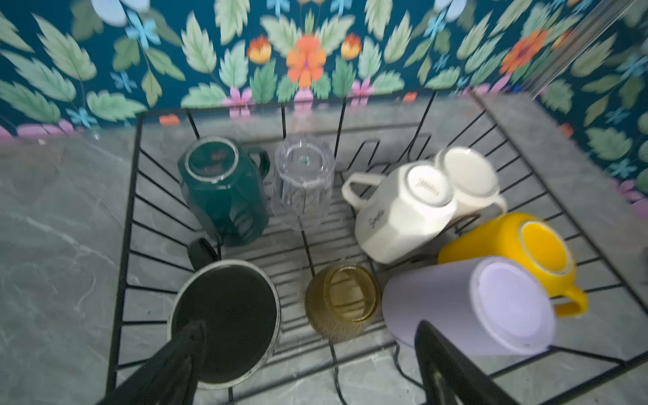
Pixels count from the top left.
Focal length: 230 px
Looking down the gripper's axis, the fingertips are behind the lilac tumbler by 1.9 inches.
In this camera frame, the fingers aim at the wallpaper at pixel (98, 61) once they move up.
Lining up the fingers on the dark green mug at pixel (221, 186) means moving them 3.0 inches to the left and 0.5 inches up.
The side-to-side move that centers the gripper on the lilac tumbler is 4.7 inches to the right.
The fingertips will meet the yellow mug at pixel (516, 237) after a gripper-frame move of 7.8 inches to the right, 1.3 inches down and 4.5 inches forward.
